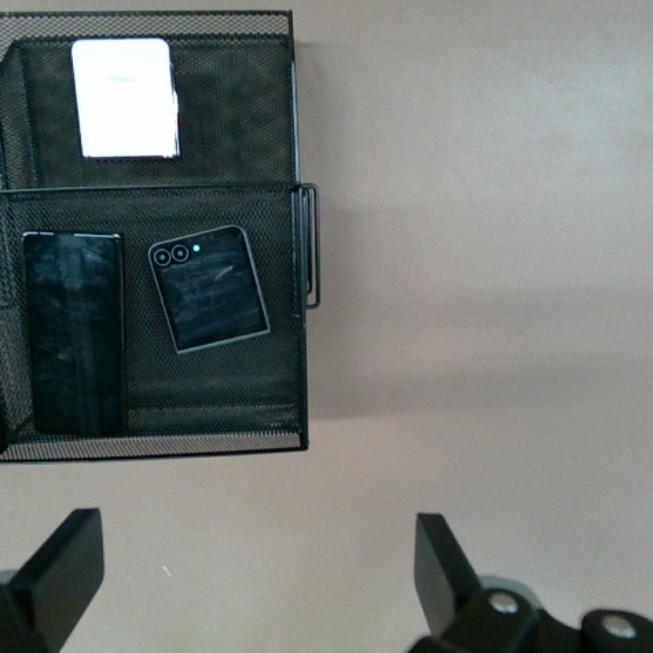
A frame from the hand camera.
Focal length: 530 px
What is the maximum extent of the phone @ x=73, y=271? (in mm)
roughly 153 mm

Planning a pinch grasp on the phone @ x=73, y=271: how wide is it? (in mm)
roughly 70 mm

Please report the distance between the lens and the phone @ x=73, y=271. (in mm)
roughly 382 mm

